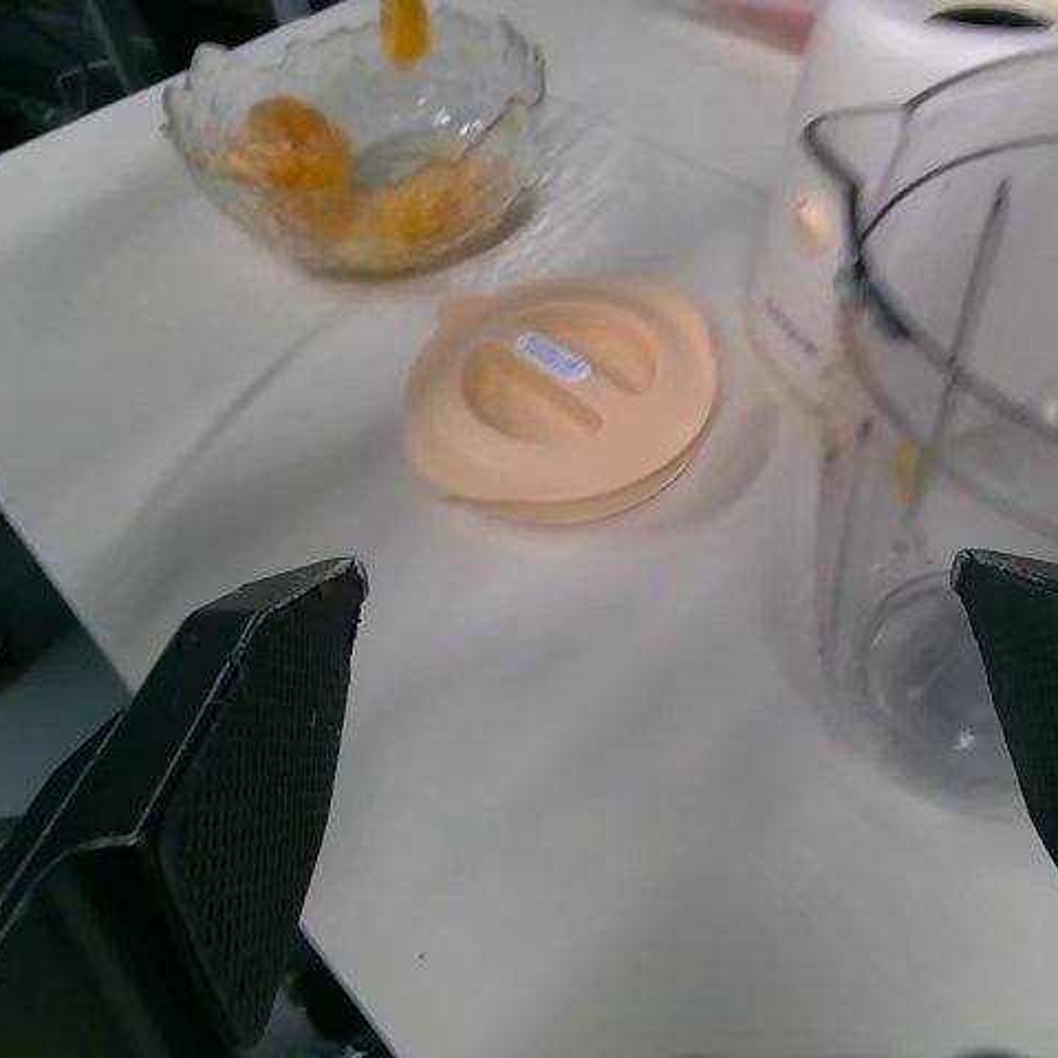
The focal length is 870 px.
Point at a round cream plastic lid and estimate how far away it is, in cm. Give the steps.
Location: (558, 397)
Edges: (406, 401), (713, 401)
Size in pixels = 713 - 406 = 307 px
Physical size ~ 12.7 cm
Depth = focal length * physical size / size in pixels = 870 * 12.7 / 307 = 36.0 cm
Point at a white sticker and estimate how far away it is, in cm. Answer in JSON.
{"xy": [541, 347], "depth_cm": 37.3}
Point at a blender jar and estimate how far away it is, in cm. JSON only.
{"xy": [995, 243], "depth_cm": 21.1}
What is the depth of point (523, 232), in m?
0.465
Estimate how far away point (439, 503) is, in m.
0.353
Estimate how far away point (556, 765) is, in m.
0.284
